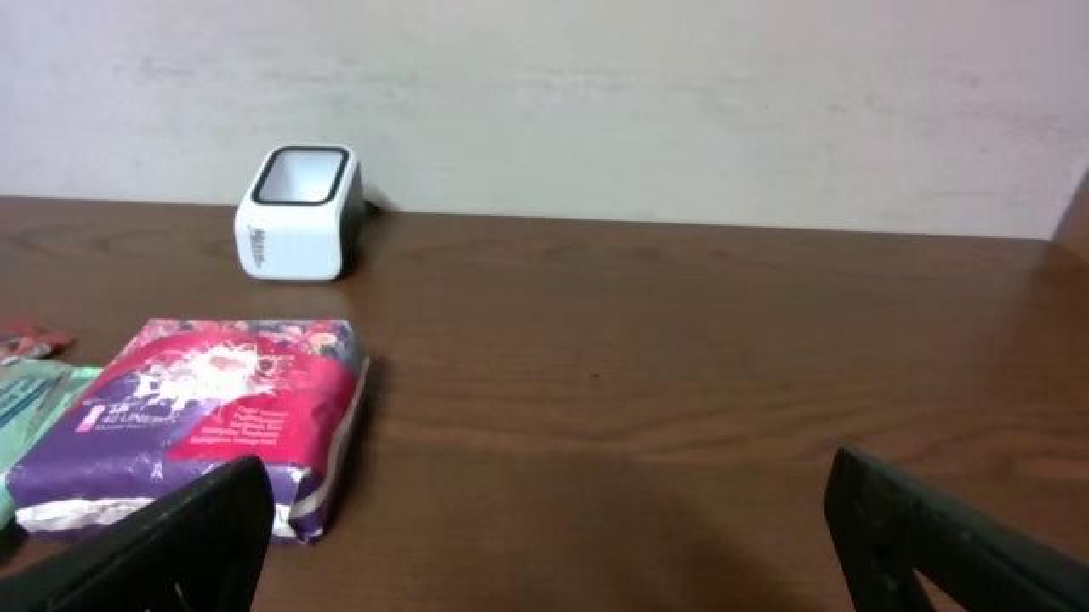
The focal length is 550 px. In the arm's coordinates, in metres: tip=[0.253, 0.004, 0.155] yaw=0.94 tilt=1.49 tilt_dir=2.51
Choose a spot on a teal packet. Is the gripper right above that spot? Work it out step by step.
Teal packet: at (43, 385)
Going straight down, the gripper lands: below the image
Gap right in the image ~ -0.278 m
Gap up in the image ~ 0.177 m
Image right, in the arm's axes = (cos(yaw), sin(yaw)) = (cos(0.94), sin(0.94)) = (0.590, 0.808)
Image up, in the arm's axes = (-sin(yaw), cos(yaw)) = (-0.808, 0.590)
Move = gap right * image right + gap up * image up = -0.278 * (0.590, 0.808) + 0.177 * (-0.808, 0.590) = (-0.307, -0.120) m
New position = tip + move = (0.253, 0.004) + (-0.307, -0.120) = (-0.054, -0.116) m
Length of the move = sqrt((-0.307)**2 + (-0.120)**2) = 0.330 m
Lined up (within 0.02 m)? 0.330 >= 0.02, so no
